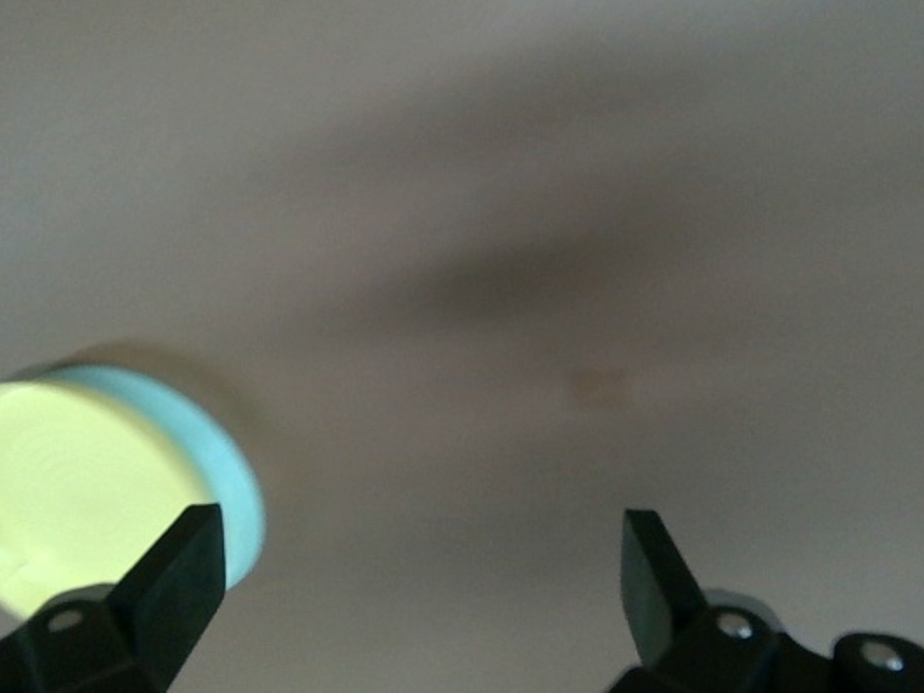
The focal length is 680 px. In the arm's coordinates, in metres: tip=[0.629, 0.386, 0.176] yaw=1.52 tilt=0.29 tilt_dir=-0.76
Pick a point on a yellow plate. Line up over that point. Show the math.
Yellow plate: pixel (58, 494)
Where the gripper would land: (517, 278)
Gap right in the picture ≈ -0.274 m
Gap up in the picture ≈ -0.145 m
Picture right, in the arm's axes = (cos(yaw), sin(yaw)) = (cos(1.52), sin(1.52)) = (0.051, 0.999)
Picture up, in the arm's axes = (-sin(yaw), cos(yaw)) = (-0.999, 0.051)
Move = gap right * picture right + gap up * picture up = -0.274 * (0.051, 0.999) + (-0.145) * (-0.999, 0.051) = (0.131, -0.281) m
Target = tip + move = (0.629, 0.386) + (0.131, -0.281) = (0.760, 0.105) m
Length of the move = sqrt(0.131^2 + (-0.281)^2) = 0.310 m
Lined up to begin with (within 0.02 m)? 0.310 >= 0.02, so no
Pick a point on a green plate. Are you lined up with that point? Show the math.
Green plate: pixel (212, 440)
Where the gripper would land: (517, 278)
Gap right in the picture ≈ -0.174 m
Gap up in the picture ≈ -0.105 m
Picture right, in the arm's axes = (cos(yaw), sin(yaw)) = (cos(1.52), sin(1.52)) = (0.051, 0.999)
Picture up, in the arm's axes = (-sin(yaw), cos(yaw)) = (-0.999, 0.051)
Move = gap right * picture right + gap up * picture up = -0.174 * (0.051, 0.999) + (-0.105) * (-0.999, 0.051) = (0.096, -0.179) m
Target = tip + move = (0.629, 0.386) + (0.096, -0.179) = (0.725, 0.207) m
Length of the move = sqrt(0.096^2 + (-0.179)^2) = 0.203 m
Lined up (within 0.02 m)? 0.203 >= 0.02, so no
